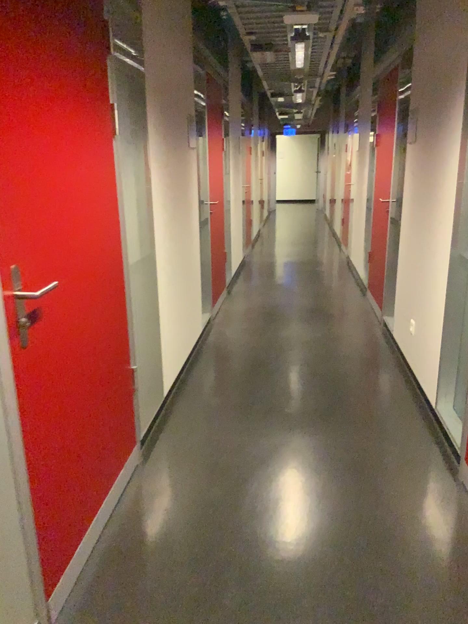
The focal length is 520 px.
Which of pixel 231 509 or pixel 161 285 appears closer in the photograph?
pixel 231 509

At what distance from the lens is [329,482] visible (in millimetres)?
2326

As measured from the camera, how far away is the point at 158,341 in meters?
2.90

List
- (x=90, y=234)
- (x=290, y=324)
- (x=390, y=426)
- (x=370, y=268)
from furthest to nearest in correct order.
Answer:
(x=370, y=268) → (x=290, y=324) → (x=390, y=426) → (x=90, y=234)

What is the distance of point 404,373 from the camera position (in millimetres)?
3441

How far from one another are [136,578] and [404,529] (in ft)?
3.38

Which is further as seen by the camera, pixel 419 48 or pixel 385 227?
pixel 385 227

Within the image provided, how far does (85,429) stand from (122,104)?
1348mm

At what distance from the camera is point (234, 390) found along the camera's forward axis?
3316mm

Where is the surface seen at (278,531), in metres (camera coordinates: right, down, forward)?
(0.17, 0.88, 2.02)

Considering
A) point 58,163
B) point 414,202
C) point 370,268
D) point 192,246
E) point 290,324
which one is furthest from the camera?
point 370,268

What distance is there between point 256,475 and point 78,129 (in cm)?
165

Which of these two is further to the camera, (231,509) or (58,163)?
(231,509)

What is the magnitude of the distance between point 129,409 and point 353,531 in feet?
3.60

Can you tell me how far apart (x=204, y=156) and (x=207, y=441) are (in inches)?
102

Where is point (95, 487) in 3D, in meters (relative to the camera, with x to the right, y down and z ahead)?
(-0.53, 0.70, 2.00)

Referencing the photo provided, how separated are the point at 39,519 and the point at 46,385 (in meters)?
0.39

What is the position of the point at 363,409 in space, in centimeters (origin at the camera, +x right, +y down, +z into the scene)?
(75, 60, 300)

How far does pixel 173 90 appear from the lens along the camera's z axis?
310 centimetres

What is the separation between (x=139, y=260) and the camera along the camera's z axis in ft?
8.16

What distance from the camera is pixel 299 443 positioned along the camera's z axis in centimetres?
266

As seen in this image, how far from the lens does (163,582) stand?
5.87 ft

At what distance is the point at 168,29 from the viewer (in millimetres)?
3016
